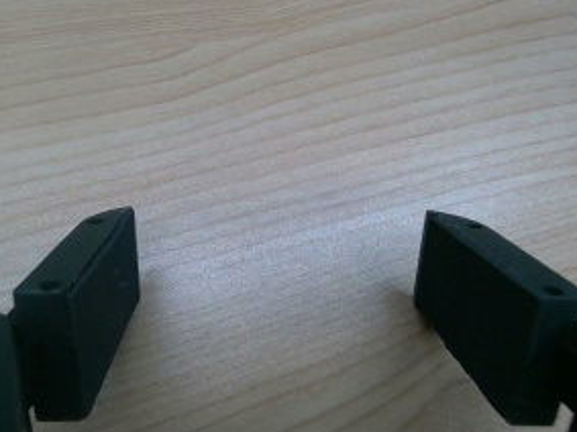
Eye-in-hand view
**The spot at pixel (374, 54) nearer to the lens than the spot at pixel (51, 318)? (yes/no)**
no

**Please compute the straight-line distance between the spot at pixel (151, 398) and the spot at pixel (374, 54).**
12.7 cm

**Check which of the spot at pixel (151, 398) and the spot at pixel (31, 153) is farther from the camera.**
the spot at pixel (31, 153)

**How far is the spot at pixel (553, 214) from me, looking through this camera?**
13.0 cm

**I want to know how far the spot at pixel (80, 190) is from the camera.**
11.7 cm

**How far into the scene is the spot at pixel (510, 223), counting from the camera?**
12.8 cm

